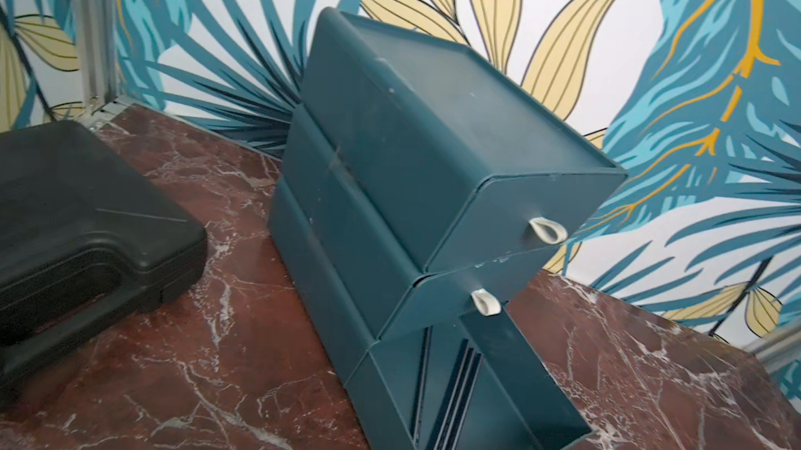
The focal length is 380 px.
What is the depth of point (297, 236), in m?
0.375
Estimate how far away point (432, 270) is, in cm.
24.8
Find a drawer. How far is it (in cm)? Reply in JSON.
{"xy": [464, 161], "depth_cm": 20.8}
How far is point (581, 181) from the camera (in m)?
0.264
